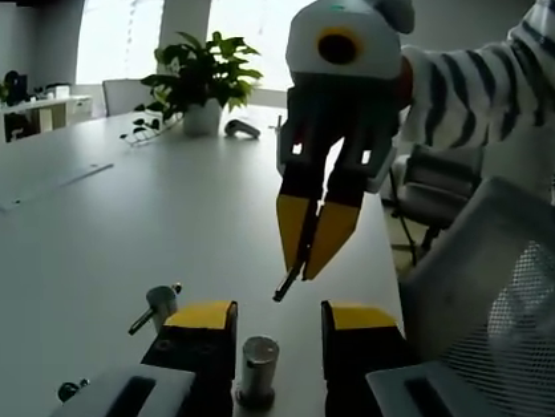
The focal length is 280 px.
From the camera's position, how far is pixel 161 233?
1.130 feet

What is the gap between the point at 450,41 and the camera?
1.766 metres

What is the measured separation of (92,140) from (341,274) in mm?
822

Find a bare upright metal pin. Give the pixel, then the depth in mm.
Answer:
[258,365], 131 mm

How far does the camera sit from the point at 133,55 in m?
2.735

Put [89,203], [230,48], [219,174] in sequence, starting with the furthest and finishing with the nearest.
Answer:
[230,48]
[219,174]
[89,203]

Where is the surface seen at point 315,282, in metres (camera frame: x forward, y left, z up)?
(0.293, -0.040, -0.079)

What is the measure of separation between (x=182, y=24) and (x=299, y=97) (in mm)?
3004

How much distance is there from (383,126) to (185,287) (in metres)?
0.227

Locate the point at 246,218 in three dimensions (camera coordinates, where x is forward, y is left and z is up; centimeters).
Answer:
(40.9, 4.5, -1.5)

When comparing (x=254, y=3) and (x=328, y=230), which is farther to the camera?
(x=254, y=3)

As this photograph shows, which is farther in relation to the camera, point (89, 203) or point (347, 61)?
point (89, 203)

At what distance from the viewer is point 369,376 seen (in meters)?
0.061

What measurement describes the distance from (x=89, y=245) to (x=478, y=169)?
71.22 inches

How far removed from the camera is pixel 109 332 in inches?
7.49

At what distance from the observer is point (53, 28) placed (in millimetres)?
2825

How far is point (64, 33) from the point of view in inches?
110.94

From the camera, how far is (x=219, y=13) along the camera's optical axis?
226.1 centimetres
